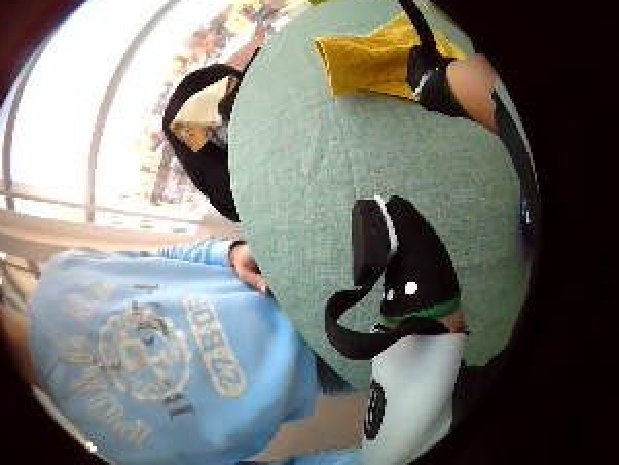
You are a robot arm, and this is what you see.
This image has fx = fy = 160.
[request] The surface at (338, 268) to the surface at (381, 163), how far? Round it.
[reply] 11 centimetres
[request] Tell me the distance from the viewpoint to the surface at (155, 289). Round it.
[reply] 16 centimetres
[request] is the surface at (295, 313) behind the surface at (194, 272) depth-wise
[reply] No
